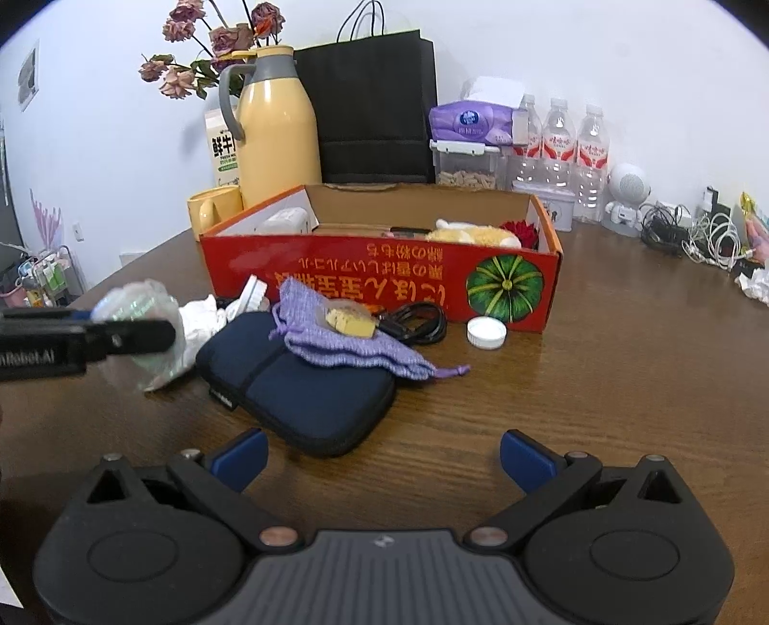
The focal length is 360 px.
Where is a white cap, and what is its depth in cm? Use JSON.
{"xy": [486, 332], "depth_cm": 26.4}
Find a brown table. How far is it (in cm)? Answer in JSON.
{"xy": [600, 384], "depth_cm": 22.4}
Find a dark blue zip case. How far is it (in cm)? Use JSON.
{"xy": [298, 393], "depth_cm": 19.4}
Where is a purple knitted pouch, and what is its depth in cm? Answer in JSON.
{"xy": [336, 336], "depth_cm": 21.1}
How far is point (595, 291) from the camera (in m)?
0.339
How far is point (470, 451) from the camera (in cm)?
19.0
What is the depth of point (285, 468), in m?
0.184
